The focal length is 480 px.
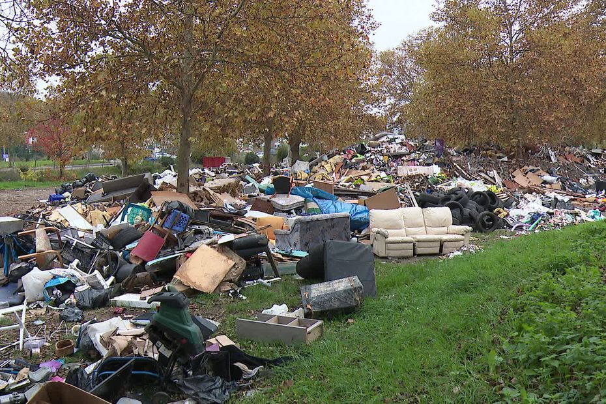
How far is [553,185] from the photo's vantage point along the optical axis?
18312mm

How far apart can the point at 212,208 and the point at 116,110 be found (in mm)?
2995

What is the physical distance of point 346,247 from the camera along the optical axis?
6887 millimetres

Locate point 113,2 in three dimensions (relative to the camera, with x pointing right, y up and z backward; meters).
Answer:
(-3.76, 3.95, -9.55)

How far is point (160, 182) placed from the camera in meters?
15.6

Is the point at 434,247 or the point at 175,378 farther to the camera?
the point at 434,247

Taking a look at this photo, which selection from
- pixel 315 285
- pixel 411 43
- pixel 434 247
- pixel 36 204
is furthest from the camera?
pixel 411 43

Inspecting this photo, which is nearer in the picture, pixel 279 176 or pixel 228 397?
pixel 228 397

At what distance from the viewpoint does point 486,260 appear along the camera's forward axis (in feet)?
22.0

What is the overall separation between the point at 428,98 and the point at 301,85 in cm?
1374

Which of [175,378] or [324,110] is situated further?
[324,110]

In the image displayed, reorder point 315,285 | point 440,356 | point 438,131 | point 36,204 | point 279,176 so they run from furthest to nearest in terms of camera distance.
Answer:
point 438,131
point 36,204
point 279,176
point 315,285
point 440,356

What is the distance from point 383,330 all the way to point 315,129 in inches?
591

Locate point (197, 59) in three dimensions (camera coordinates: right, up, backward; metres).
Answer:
(-2.26, 3.04, -10.29)

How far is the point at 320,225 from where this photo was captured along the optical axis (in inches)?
373

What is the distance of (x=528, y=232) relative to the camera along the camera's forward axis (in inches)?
476

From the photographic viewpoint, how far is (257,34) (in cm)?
1049

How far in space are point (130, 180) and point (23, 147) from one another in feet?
117

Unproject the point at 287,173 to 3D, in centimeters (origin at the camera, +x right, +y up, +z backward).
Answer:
(-60, 112, -1900)

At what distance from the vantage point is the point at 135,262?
797 centimetres

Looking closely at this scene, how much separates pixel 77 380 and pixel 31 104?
7.05 m

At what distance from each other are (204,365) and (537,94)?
19.5 m

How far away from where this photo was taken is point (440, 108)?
70.5 ft
